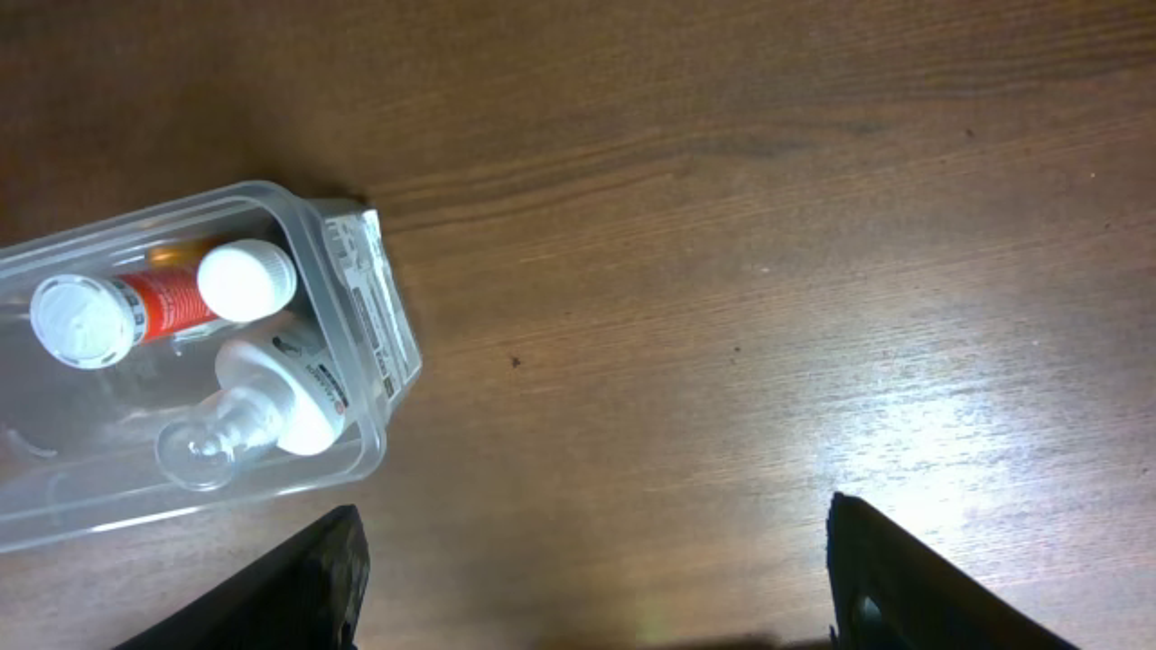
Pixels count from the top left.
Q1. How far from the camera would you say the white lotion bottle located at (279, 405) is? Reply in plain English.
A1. The depth is 0.239m.

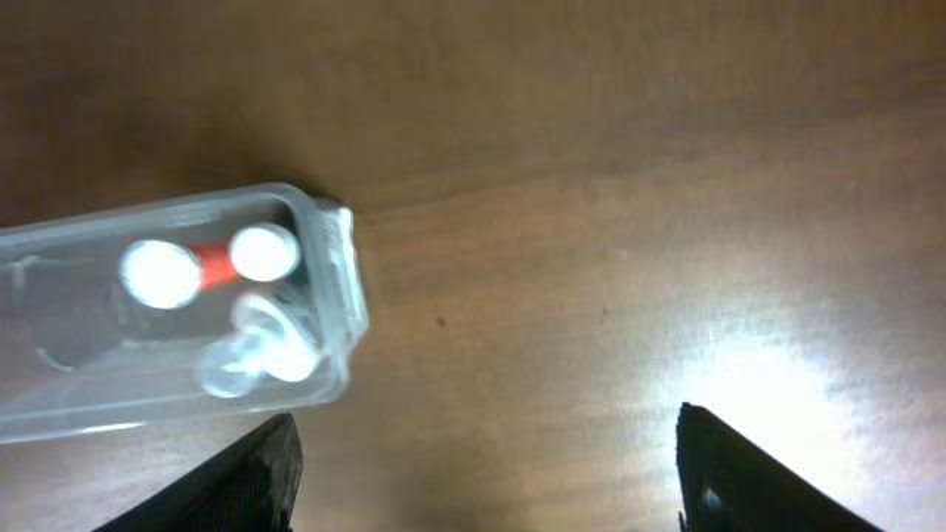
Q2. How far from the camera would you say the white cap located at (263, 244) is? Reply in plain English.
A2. The depth is 0.258m.

